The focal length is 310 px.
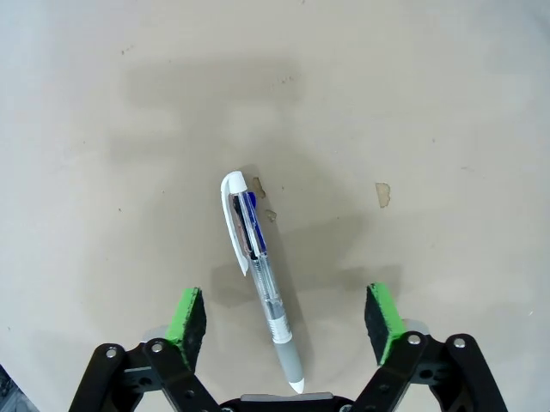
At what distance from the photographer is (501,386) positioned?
0.189 metres

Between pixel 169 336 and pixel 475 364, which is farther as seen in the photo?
pixel 169 336

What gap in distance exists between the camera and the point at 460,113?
12.7 centimetres

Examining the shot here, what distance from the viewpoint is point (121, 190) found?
0.142 m

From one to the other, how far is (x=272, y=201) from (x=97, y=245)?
9.9 centimetres

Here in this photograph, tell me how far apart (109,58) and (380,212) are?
15.0 cm

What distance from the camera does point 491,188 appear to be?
13.8 centimetres

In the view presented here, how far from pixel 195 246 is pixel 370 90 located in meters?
0.110

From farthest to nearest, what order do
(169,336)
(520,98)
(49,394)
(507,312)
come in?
(49,394) > (507,312) > (520,98) > (169,336)

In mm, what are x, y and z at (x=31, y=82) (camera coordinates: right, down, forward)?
(-134, -70, 123)

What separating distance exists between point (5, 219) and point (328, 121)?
204 mm

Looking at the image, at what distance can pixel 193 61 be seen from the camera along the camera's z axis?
123mm

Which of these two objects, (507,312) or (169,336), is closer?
(169,336)

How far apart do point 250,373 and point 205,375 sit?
0.097ft

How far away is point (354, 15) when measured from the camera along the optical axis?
11.6 cm

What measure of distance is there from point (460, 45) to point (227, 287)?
170mm

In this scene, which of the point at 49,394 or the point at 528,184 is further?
the point at 49,394

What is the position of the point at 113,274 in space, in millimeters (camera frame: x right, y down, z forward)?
(-90, 36, 156)

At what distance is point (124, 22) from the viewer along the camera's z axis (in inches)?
4.58

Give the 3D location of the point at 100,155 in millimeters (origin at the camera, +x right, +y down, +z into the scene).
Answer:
(-86, -27, 136)

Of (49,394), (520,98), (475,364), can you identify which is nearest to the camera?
(475,364)

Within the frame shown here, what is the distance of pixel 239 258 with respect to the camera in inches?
5.72

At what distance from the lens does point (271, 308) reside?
0.152 metres
